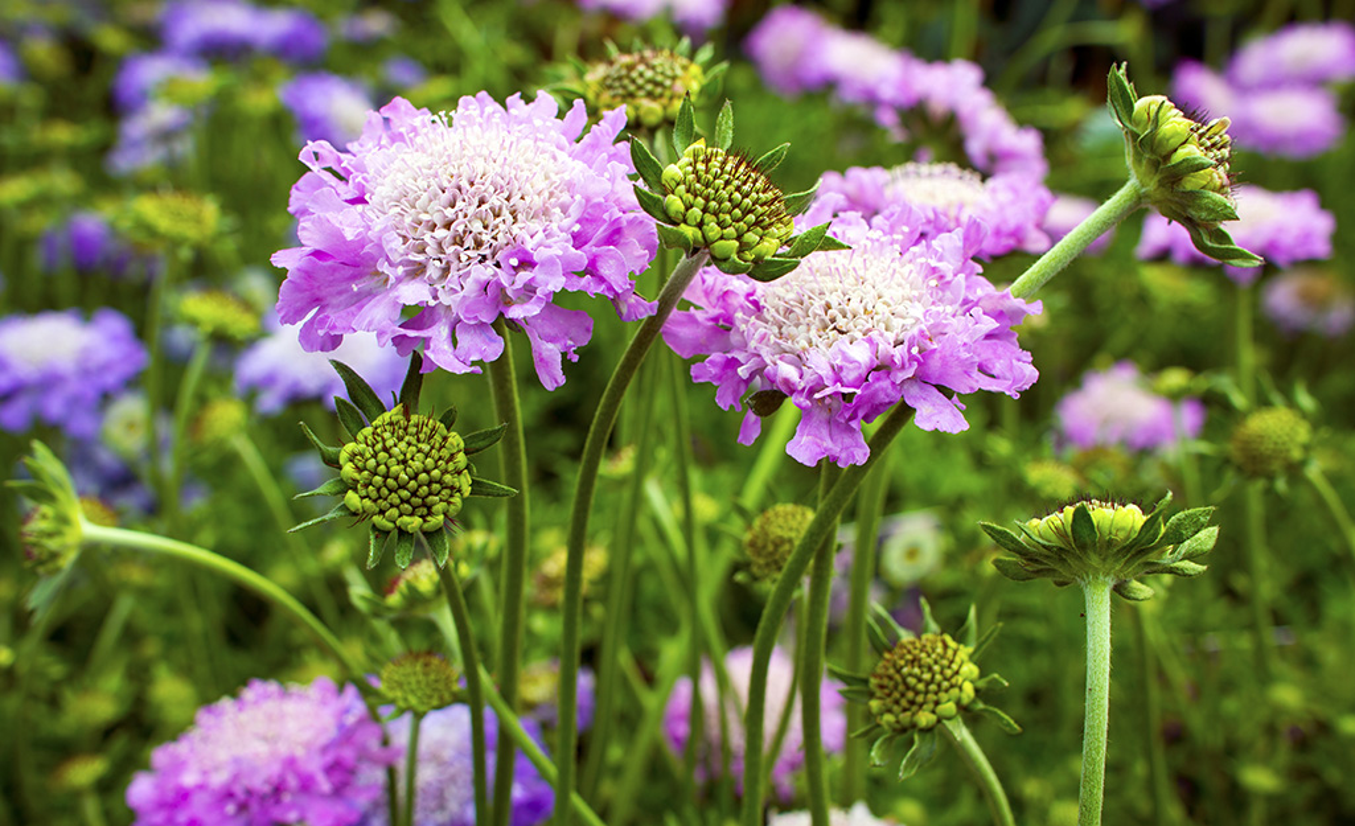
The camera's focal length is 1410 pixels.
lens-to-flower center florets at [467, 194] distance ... 20.7 centimetres
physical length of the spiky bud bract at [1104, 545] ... 3.1 centimetres
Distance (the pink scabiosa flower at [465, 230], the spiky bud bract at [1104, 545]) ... 10.2 centimetres
